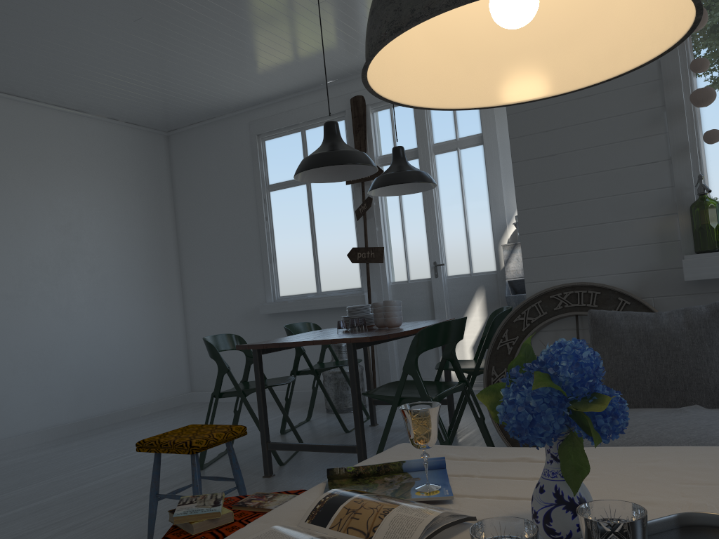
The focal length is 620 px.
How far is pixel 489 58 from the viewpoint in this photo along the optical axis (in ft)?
4.73

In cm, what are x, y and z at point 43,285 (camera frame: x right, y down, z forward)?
(-340, 6, 670)

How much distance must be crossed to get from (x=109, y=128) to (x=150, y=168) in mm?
730

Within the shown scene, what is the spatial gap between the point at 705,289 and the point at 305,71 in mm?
4793

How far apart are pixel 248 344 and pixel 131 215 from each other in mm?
4258

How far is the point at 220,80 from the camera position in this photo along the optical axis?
675cm

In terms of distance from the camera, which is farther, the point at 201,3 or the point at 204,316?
the point at 204,316

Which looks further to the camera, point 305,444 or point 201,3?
point 201,3

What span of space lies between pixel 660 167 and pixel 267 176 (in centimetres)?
519

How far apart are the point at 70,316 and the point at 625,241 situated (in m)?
5.87

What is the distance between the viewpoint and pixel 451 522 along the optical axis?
45.9 inches

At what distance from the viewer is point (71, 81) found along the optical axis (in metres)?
6.39

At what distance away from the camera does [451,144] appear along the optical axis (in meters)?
6.52

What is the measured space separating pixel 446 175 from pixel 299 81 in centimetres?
202

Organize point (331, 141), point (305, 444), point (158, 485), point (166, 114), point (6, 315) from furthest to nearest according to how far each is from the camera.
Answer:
point (166, 114) > point (6, 315) > point (331, 141) > point (305, 444) > point (158, 485)

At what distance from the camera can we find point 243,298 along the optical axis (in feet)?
25.9

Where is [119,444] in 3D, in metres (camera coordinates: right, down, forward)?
(-2.30, 1.57, 5.98)

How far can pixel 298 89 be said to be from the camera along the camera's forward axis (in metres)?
7.29

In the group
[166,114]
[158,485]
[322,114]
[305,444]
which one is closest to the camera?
[158,485]

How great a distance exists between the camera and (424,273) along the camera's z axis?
674cm

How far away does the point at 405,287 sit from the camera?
6.83 meters

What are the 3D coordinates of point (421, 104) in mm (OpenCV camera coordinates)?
(140, -398, 1404)
